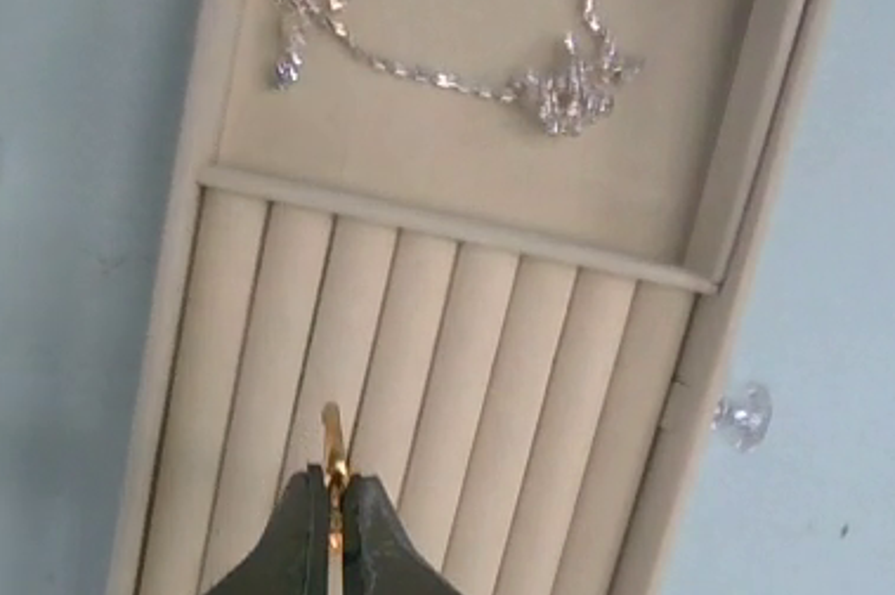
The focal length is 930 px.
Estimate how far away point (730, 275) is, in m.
0.215
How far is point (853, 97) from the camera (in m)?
0.229
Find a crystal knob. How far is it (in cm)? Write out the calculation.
Position in the image: (742, 419)
Endpoints: (724, 438), (769, 393)
Apparent size = √((769 − 724)² + (438 − 393)²) = 64 px
Real size ≈ 1.7 cm
Distance = focal length × real size ÷ apparent size = 930 × 1.7 ÷ 64 = 24.7 cm
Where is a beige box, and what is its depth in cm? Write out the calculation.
Position in the image: (511, 301)
Endpoints: (169, 214), (737, 311)
Apparent size = √((737 − 169)² + (311 − 214)²) = 576 px
Real size ≈ 13.3 cm
Distance = focal length × real size ÷ apparent size = 930 × 13.3 ÷ 576 = 21.5 cm
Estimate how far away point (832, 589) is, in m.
0.260
